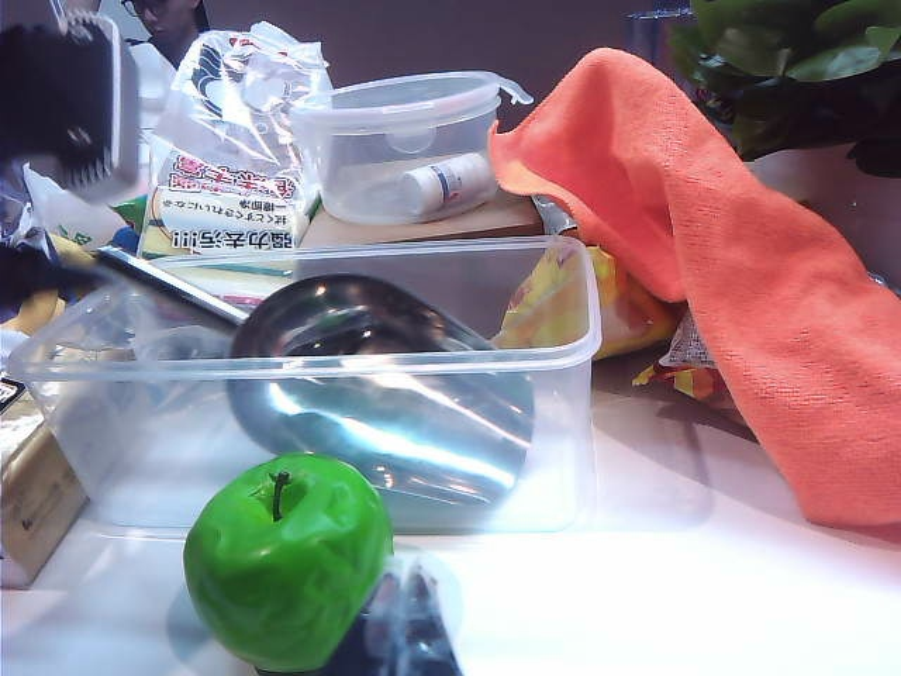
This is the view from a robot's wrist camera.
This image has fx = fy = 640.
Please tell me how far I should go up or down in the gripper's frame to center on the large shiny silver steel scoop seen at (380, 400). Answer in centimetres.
9.2 centimetres down.
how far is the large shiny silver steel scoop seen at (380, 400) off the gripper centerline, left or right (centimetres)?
2.9 centimetres left.
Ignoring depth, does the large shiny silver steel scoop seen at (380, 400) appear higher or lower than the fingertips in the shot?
Higher.
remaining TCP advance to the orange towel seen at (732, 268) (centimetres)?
22.0 centimetres.
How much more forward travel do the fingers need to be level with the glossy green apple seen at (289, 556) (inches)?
3.5 inches.
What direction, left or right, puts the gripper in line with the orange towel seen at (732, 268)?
Right.
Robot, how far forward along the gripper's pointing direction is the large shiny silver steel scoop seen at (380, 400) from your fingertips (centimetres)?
16.6 centimetres.
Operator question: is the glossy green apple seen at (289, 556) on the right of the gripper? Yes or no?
No.
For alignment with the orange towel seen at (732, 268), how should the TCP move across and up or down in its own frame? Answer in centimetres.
13.6 centimetres right, 5.1 centimetres down.
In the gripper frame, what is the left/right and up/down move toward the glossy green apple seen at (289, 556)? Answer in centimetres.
5.3 centimetres left, 10.4 centimetres down.
